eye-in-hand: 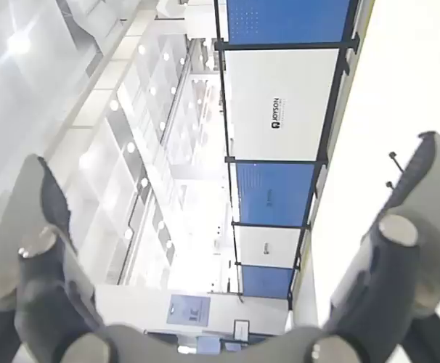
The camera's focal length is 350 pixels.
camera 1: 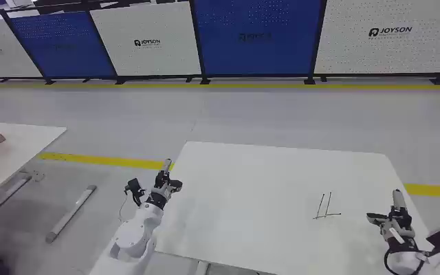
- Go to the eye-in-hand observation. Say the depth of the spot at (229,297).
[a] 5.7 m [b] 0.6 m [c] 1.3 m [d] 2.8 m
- a
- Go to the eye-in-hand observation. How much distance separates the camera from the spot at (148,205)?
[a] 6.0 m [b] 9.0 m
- a
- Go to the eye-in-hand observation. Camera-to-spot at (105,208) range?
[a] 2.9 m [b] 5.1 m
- b
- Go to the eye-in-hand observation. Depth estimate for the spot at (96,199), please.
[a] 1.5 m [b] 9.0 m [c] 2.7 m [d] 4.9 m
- d
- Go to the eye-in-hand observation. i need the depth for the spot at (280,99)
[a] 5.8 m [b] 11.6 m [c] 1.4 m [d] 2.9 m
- d
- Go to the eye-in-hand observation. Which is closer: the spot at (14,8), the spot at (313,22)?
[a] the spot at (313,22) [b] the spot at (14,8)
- a
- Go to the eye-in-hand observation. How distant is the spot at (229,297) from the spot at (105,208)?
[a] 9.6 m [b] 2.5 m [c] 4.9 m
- b
